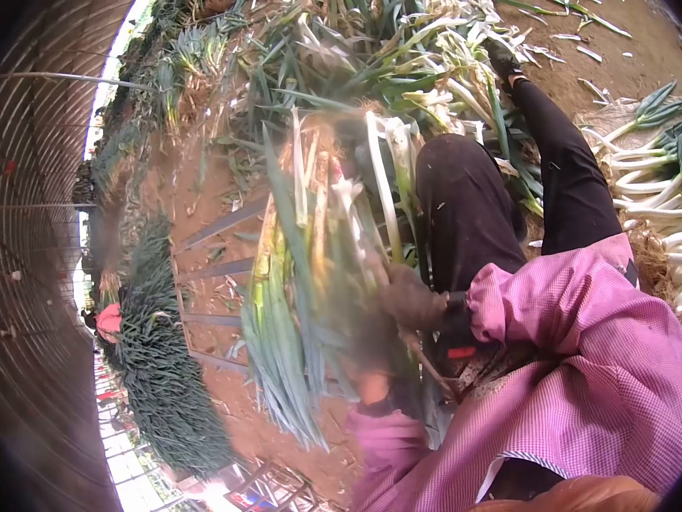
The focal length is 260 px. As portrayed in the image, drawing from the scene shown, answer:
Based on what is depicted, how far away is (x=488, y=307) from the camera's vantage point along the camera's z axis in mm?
265

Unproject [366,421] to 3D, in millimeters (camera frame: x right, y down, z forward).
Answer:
(38, 266, 357)

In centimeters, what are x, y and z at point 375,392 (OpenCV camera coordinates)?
(5.5, 22.4, 38.6)

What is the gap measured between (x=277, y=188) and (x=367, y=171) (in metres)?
0.200

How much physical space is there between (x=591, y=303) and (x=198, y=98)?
213.1cm

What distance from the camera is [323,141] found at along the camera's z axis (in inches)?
21.60

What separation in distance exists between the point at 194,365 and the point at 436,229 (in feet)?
6.334

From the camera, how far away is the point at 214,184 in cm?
141.6

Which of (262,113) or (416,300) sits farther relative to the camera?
(262,113)

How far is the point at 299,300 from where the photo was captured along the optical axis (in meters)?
0.590

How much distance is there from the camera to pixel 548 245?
360mm

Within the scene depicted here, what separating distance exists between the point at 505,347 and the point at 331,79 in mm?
1026

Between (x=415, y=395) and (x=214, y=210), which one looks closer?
(x=415, y=395)

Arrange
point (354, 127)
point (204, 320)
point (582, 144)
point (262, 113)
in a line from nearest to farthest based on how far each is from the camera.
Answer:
point (582, 144) → point (354, 127) → point (204, 320) → point (262, 113)

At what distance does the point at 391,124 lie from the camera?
1.528 ft

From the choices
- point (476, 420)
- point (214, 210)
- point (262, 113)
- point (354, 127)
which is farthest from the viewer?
point (214, 210)

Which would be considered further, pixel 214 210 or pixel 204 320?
pixel 214 210

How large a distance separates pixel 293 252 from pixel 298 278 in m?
0.059

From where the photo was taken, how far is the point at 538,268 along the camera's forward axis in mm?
268

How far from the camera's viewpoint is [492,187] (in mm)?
325

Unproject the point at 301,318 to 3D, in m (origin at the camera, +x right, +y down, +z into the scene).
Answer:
(-0.091, 0.145, 0.593)

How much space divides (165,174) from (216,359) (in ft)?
6.069

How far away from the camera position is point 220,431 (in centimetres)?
170.6
